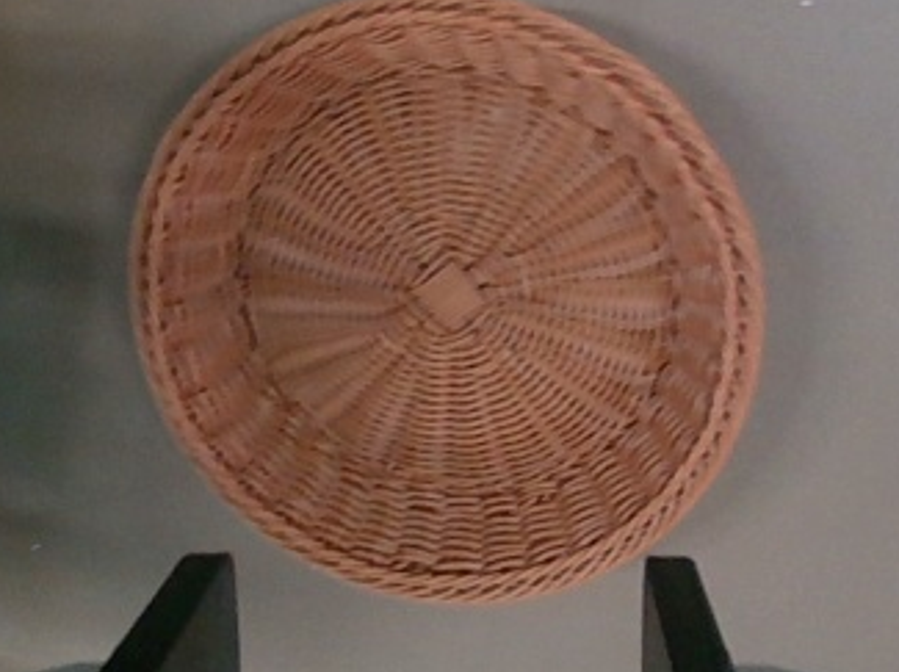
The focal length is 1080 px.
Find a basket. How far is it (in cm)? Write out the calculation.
Location: (446, 261)
Edge pixels: (134, 297), (762, 297)
Size in the image = 762 - 134 = 628 px
Real size ≈ 29.0 cm
Distance = focal length · real size / size in the image = 1080 · 29.0 / 628 = 49.9 cm
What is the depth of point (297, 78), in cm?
48.1
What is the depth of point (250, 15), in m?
0.519
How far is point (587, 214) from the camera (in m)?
0.505
